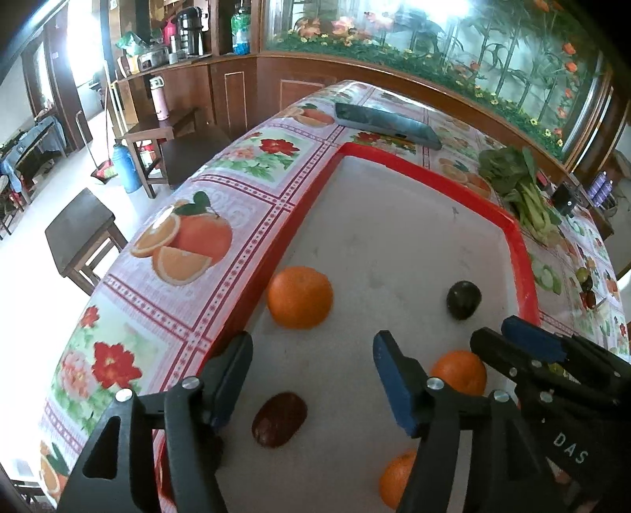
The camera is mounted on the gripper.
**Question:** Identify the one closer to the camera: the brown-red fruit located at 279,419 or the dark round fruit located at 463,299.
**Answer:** brown-red fruit

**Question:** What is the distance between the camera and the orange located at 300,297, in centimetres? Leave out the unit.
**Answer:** 12.1

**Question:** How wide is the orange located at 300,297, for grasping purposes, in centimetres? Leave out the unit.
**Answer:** 3.6

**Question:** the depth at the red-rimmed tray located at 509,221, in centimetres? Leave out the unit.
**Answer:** 18.5

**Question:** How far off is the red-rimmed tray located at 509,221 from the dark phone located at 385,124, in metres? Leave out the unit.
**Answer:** 0.213

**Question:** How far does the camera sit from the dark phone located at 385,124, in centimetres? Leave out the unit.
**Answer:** 28.8

